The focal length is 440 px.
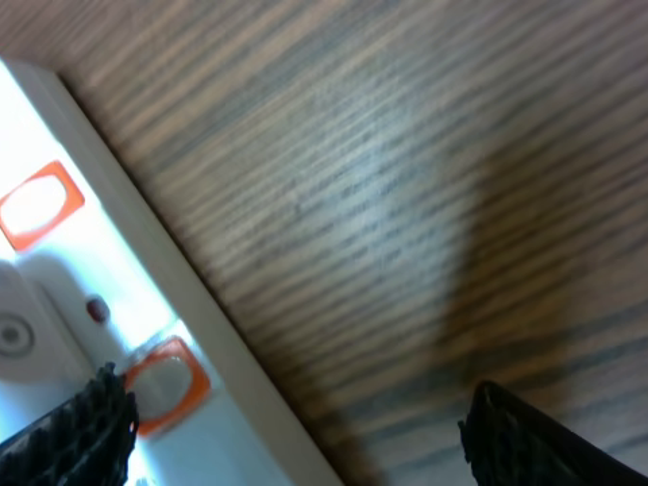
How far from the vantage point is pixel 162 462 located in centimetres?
10.0

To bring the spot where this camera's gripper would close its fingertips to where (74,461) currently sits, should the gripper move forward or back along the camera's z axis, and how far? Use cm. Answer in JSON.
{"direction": "back", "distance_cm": 2.6}

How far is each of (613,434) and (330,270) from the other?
0.073m

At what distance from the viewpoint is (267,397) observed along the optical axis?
111mm

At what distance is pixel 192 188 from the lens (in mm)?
118

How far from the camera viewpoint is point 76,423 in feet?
0.231

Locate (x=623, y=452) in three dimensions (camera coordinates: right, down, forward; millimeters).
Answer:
(66, 46, 98)

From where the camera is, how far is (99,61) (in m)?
0.122

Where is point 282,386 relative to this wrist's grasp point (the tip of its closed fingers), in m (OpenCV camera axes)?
(-0.007, 0.004, 0.023)

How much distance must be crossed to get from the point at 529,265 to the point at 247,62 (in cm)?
8.3

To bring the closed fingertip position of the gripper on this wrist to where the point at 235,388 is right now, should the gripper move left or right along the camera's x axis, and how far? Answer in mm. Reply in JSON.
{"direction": "left", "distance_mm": 17}

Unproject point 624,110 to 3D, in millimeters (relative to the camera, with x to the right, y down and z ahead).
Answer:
(61, -27, 90)

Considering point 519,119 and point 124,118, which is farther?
point 124,118

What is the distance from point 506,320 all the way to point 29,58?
153 millimetres

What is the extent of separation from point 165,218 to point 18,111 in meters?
0.044

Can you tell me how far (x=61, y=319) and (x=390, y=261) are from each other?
0.257 ft

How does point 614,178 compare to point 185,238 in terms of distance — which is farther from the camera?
point 185,238

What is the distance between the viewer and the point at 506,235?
0.099m

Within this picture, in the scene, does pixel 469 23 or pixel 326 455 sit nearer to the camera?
pixel 469 23

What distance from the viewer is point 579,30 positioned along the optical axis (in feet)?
0.298

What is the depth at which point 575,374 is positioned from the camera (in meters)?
0.099

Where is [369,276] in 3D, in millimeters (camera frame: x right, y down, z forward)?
(11, 8, 108)

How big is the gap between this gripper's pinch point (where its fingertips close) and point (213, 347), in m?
0.027

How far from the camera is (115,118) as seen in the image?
122mm

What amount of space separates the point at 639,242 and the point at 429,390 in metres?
0.056
